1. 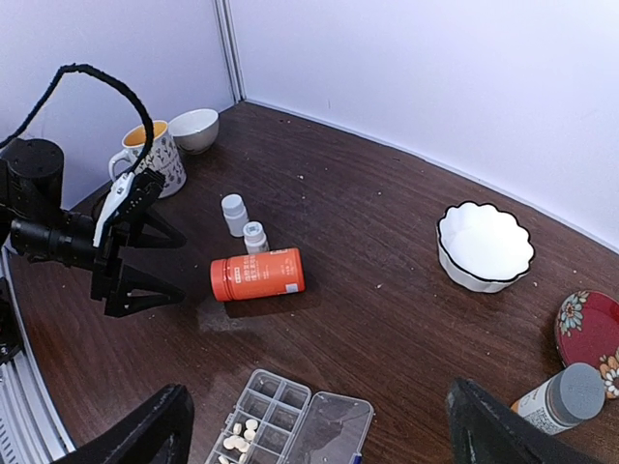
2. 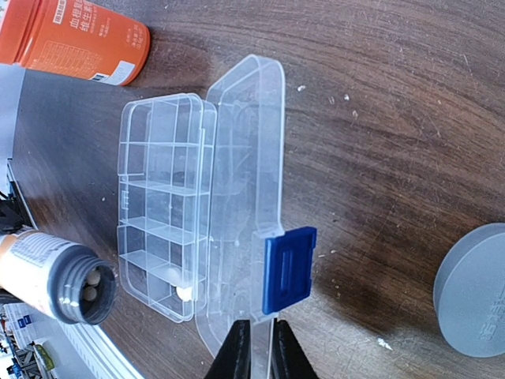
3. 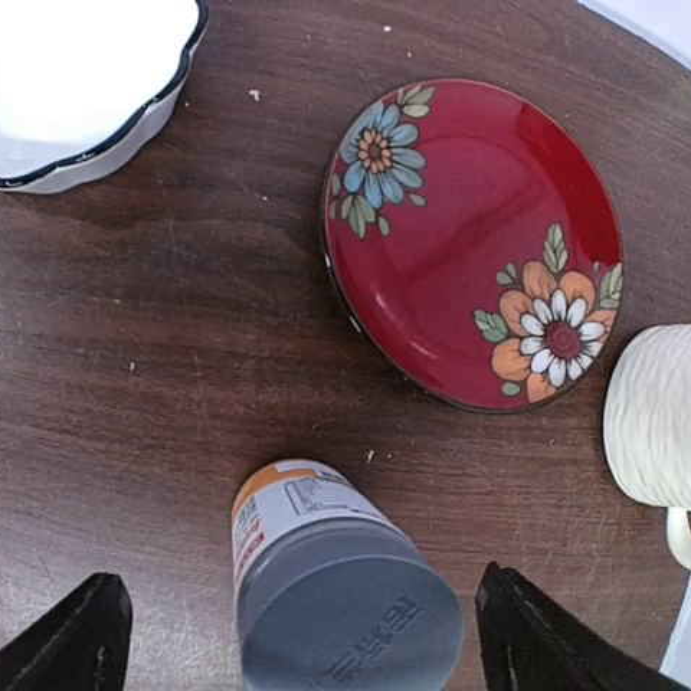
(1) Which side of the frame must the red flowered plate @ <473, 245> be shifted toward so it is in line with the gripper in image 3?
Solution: left
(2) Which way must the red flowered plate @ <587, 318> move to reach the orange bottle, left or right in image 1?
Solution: left
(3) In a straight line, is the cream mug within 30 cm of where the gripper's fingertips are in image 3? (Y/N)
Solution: Y
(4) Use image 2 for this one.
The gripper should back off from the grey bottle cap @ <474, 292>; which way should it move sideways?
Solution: left
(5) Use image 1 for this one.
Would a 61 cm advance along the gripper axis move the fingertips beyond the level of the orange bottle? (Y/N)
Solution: Y
